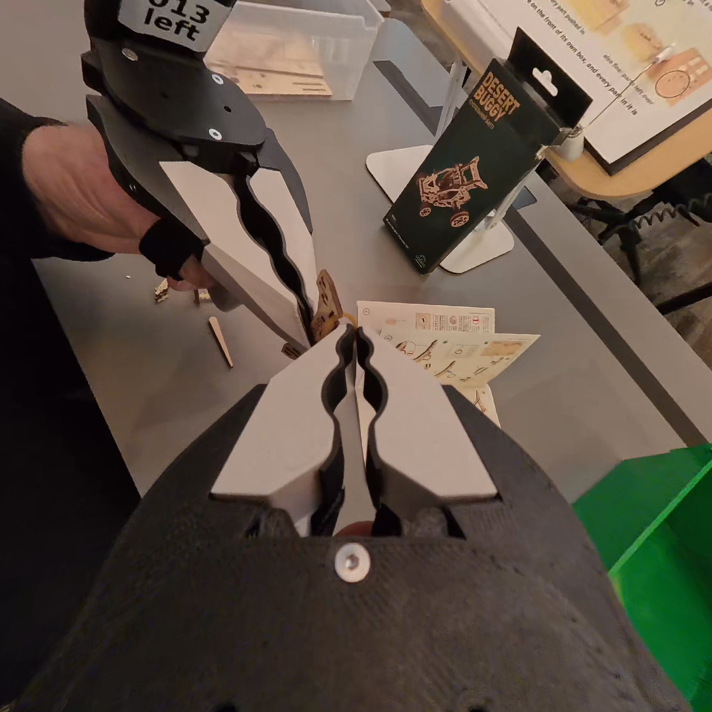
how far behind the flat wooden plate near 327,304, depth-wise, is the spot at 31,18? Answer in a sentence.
That's about 8.5 inches.
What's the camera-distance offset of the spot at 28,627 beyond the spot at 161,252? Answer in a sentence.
Depth difference is 2.5 inches.
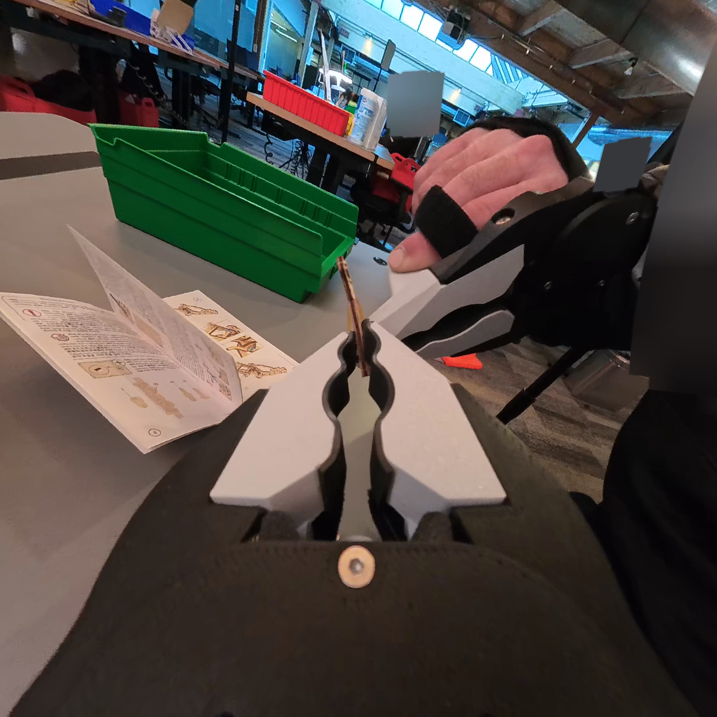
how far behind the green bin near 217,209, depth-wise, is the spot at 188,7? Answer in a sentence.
That's about 82.0 inches.
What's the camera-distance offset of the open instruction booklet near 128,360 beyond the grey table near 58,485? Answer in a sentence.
Depth difference is 1.8 inches.
